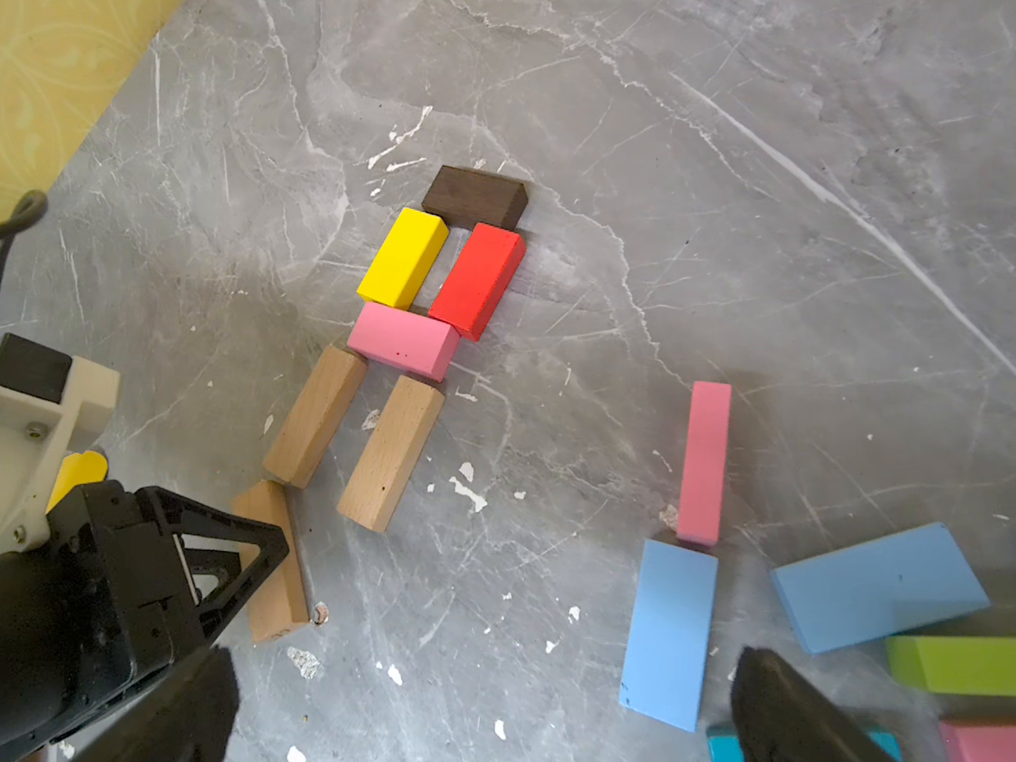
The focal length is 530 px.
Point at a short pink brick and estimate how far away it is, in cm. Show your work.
Position in the image: (411, 342)
Edge pixels: (395, 367), (412, 313)
Apparent span = sqrt((412 - 395)^2 + (367 - 313)^2) = 57 px
Real span ≈ 3.0 cm
Depth = focal length * real span / apparent span = 530 * 3.0 / 57 = 27.9 cm
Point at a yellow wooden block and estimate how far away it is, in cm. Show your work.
Position in the image: (417, 237)
Edge pixels: (381, 303), (428, 214)
Apparent span = sqrt((428 - 381)^2 + (303 - 214)^2) = 101 px
Real span ≈ 5.9 cm
Depth = focal length * real span / apparent span = 530 * 5.9 / 101 = 31.0 cm
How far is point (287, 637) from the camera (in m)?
0.270
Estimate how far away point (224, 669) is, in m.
0.096
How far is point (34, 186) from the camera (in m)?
0.523
